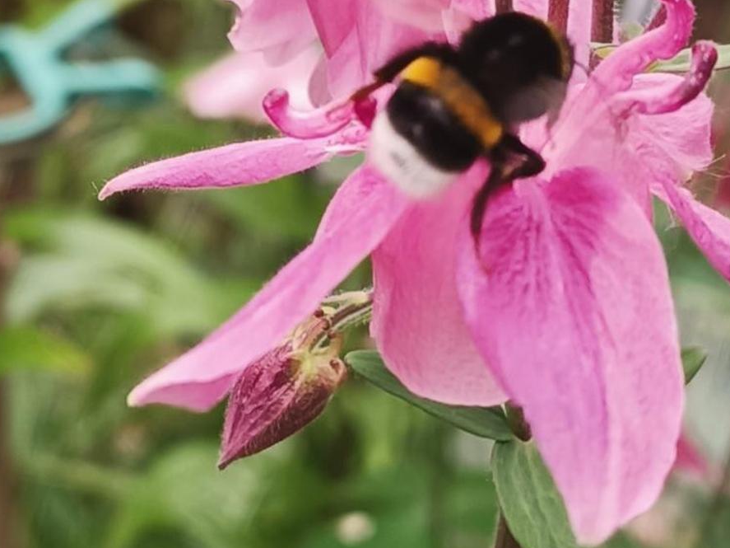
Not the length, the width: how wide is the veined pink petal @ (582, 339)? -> about 0.5 in
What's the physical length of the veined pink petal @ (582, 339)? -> about 1.0 in
